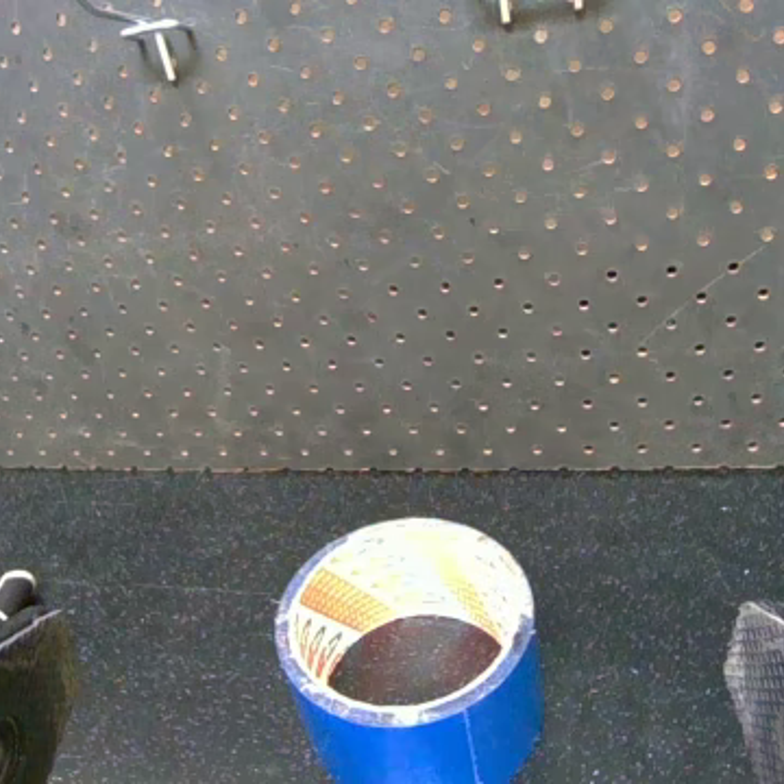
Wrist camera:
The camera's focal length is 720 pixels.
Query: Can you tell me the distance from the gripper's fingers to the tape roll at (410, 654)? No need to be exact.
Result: 0.20 meters.
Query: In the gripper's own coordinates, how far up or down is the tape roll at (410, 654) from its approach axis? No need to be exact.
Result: 0.15 meters down.
